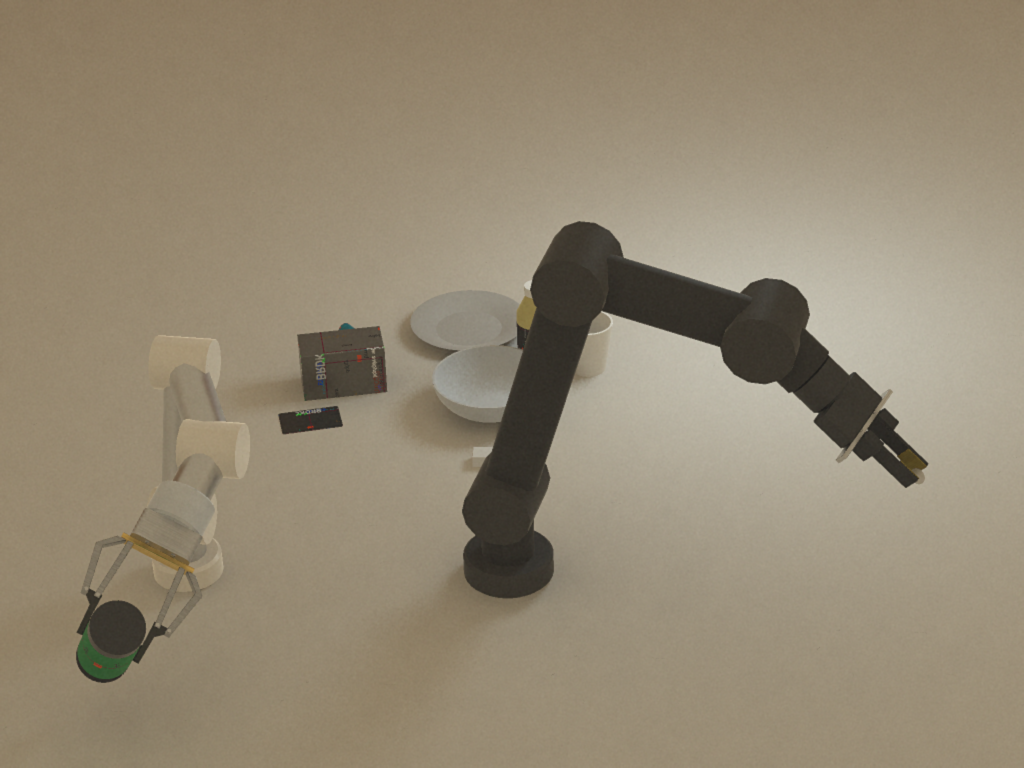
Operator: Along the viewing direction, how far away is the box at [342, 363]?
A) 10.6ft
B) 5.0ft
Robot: A) 10.6ft
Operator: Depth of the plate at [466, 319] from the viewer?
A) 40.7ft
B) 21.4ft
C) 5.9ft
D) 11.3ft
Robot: D) 11.3ft
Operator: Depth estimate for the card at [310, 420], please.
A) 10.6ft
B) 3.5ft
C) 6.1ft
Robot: A) 10.6ft
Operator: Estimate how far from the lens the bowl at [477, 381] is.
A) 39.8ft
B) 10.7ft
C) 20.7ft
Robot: B) 10.7ft
